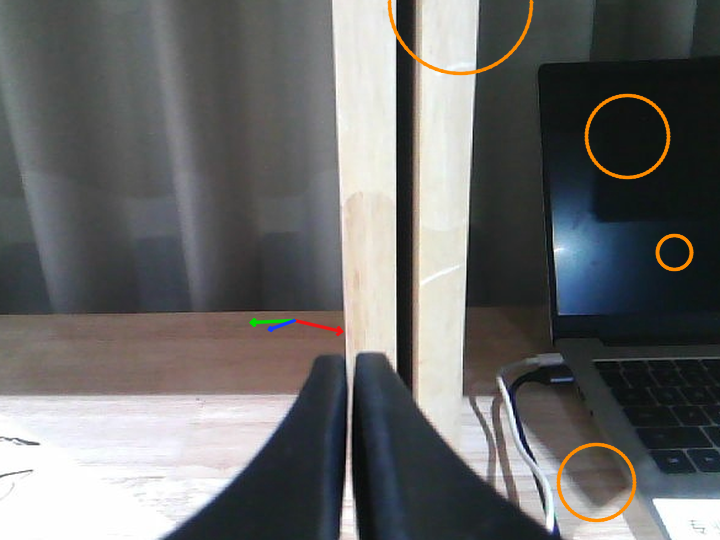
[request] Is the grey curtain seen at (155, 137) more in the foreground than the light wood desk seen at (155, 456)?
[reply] No.
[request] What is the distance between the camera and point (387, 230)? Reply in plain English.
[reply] The depth of point (387, 230) is 19.5 centimeters.
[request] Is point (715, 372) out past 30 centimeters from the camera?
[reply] Yes.
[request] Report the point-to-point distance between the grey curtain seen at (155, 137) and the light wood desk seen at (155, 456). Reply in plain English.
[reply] distance from the grey curtain seen at (155, 137) to the light wood desk seen at (155, 456) is roughly 29.6 centimeters
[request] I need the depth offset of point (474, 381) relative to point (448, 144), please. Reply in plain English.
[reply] The extra depth of point (474, 381) over point (448, 144) is 25.6 centimeters.
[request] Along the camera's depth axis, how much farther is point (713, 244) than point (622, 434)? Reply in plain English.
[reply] From the camera, point (713, 244) is more distant than point (622, 434) by 9.9 centimeters.
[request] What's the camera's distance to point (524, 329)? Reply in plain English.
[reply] Measured from the camera, point (524, 329) is 50.9 centimeters away.
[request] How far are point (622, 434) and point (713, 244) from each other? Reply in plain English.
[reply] Measured point to point, point (622, 434) and point (713, 244) are 19.0 centimeters apart.
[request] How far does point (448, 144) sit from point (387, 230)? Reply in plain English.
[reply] The estimated distance from point (448, 144) to point (387, 230) is 3.3 centimeters.
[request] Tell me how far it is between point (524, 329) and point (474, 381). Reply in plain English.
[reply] Measured in 3D, the distance from point (524, 329) to point (474, 381) is 9.1 centimeters.
